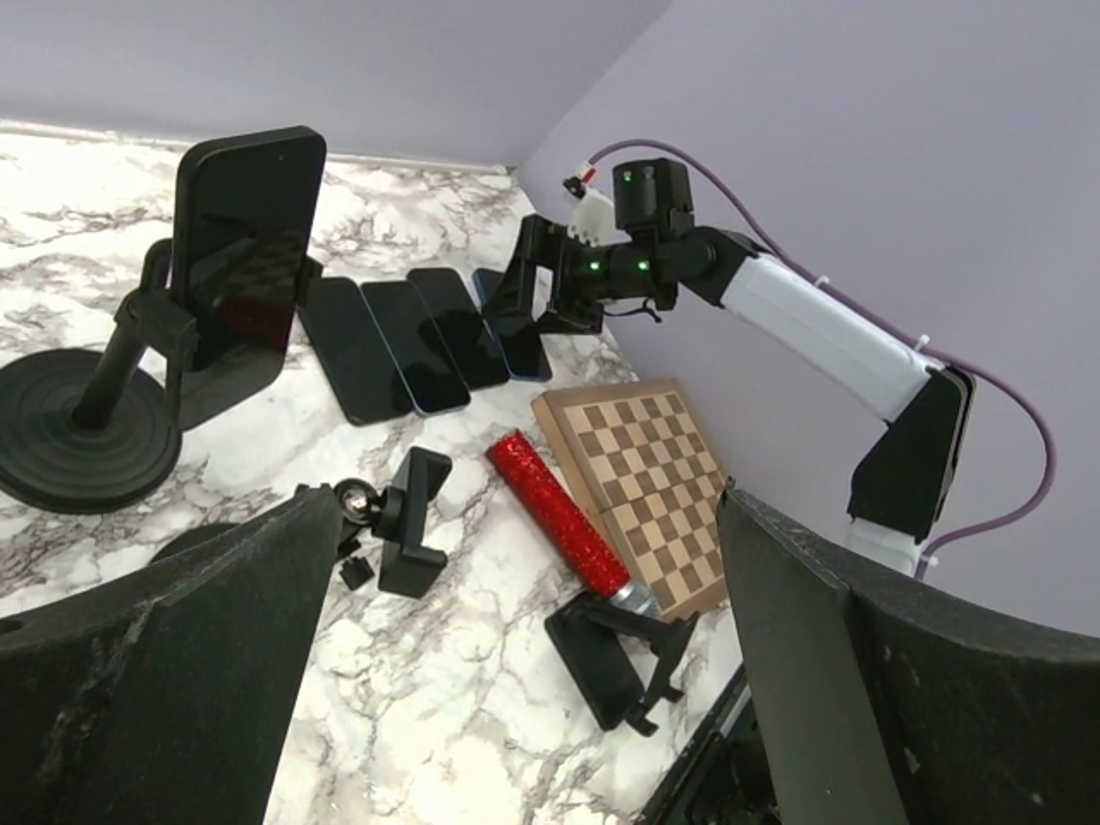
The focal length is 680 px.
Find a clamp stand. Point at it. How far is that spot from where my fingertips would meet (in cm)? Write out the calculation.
Where the fingertips would meet: at (525, 505), depth: about 14.9 cm
Clamp stand: at (581, 628), depth: about 63.0 cm
Forward = object depth - fingertip depth = 63.0 - 14.9 = 48.1 cm
Right of the fingertips: about 3.2 cm
Down from the fingertips: about 17.6 cm
Total distance = sqrt(forward^2 + right^2 + down^2) = sqrt(48.1^2 + 3.2^2 + 17.6^2) = 51.3 cm
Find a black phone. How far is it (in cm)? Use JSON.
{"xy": [250, 188], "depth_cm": 26.2}
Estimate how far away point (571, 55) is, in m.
0.82
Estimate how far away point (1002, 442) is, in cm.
75.4
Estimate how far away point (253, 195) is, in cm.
26.6
